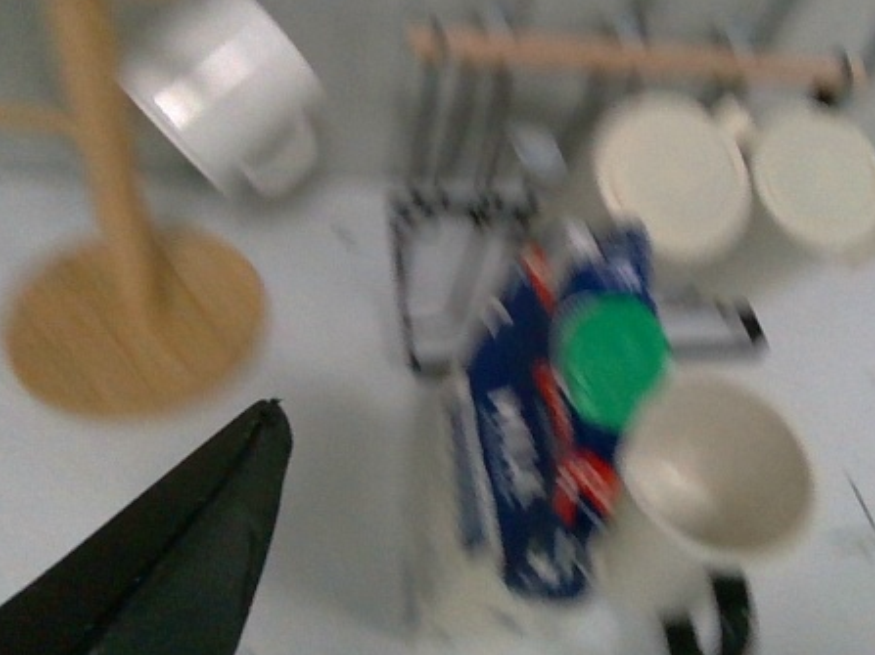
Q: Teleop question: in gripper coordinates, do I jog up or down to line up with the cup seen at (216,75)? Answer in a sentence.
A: For pointing at the cup seen at (216,75), the required vertical shift in the gripper frame is down.
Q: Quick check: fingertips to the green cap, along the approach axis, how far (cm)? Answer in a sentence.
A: Depth-wise, along the approach, the green cap lies in front of the fingers by 9.5 centimetres.
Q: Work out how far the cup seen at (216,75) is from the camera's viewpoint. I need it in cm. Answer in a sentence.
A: In this image, the depth of the cup seen at (216,75) is roughly 32.5 centimetres.
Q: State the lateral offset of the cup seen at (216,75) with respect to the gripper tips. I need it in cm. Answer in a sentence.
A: I need to move sideways to line up with the cup seen at (216,75), and the move is 13.3 centimetres left.
